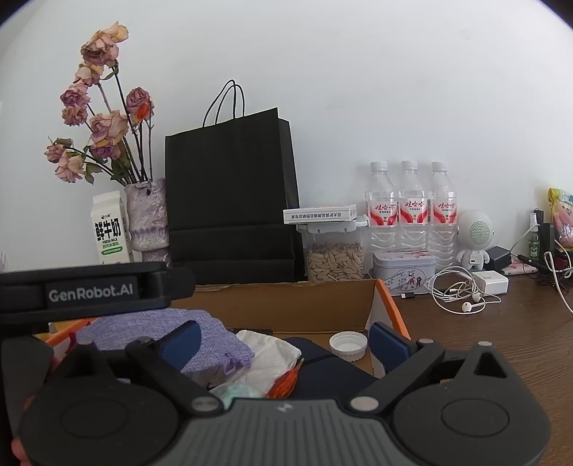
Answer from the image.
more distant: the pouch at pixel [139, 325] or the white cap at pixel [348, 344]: The white cap.
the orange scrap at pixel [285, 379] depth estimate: 16.5 cm.
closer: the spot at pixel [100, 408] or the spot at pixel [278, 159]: The spot at pixel [100, 408].
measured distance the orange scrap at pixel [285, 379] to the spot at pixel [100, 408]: 14.4 cm.
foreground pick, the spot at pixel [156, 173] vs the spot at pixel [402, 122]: The spot at pixel [402, 122].
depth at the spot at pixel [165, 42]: 56.6 cm.
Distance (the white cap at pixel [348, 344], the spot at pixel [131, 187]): 50.7 cm.
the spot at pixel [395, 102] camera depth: 48.8 cm.
